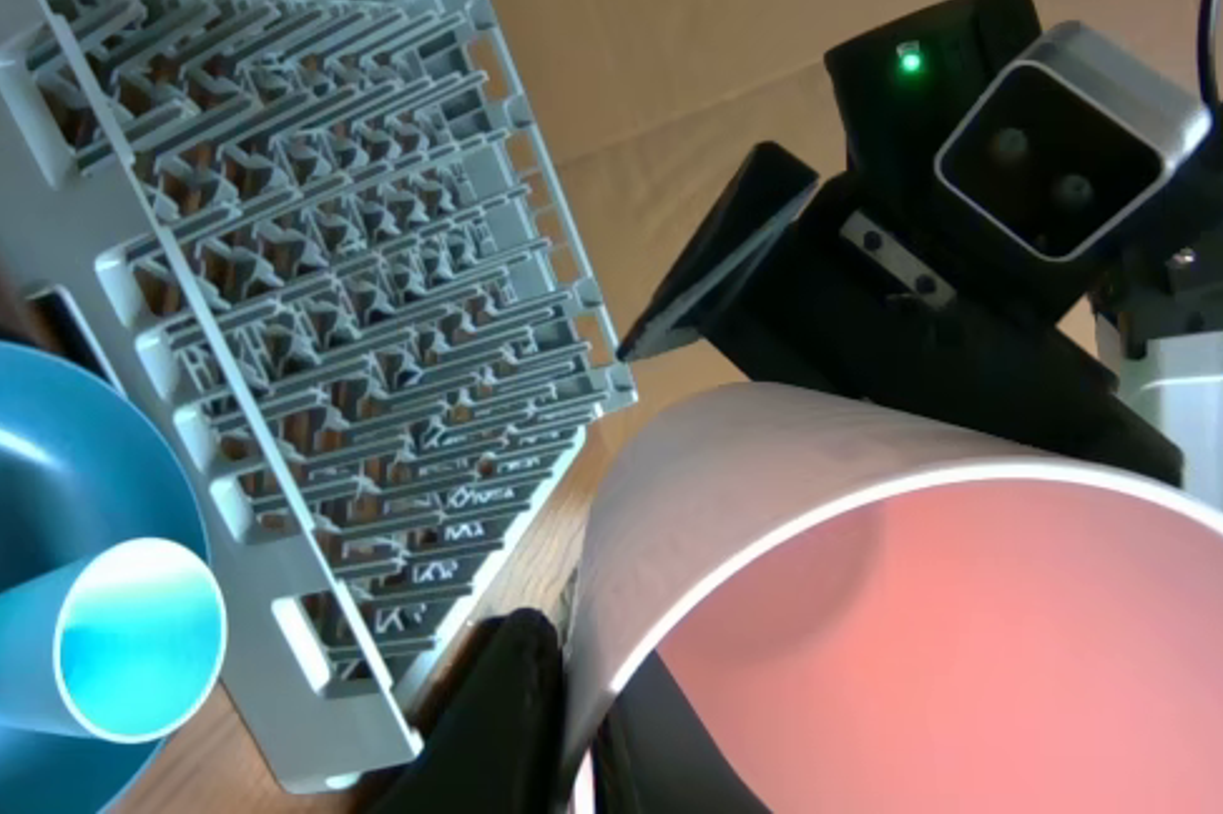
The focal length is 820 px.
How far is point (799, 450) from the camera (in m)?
0.087
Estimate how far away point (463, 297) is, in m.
0.713
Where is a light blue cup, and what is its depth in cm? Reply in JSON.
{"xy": [91, 649], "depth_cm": 35.8}
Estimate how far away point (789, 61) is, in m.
0.791
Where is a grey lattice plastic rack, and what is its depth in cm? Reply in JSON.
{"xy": [259, 252], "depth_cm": 52.0}
